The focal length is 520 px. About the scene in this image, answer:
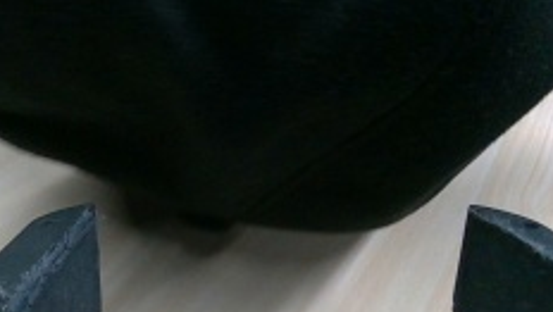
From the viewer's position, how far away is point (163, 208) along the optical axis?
9.89 inches

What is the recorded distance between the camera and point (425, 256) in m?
0.25

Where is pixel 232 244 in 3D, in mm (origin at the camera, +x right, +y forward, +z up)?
(-21, 239, -42)

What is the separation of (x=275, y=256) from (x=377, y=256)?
0.05 meters

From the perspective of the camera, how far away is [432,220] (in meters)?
0.28

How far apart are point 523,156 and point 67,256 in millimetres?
321

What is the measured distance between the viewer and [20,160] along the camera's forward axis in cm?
26.5

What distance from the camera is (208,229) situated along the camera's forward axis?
244 mm

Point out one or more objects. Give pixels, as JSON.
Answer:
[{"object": "hat", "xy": [251, 51]}]

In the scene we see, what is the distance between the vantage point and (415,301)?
22.8cm

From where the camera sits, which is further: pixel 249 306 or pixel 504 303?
pixel 249 306

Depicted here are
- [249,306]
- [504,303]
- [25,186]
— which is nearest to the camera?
[504,303]

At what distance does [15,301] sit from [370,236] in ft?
0.69

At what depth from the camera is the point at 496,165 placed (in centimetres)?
32.7

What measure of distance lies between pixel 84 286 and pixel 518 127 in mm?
347

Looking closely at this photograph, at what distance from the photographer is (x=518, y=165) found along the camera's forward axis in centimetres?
33.0

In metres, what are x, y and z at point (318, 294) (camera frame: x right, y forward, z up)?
(0.018, 0.223, -0.061)
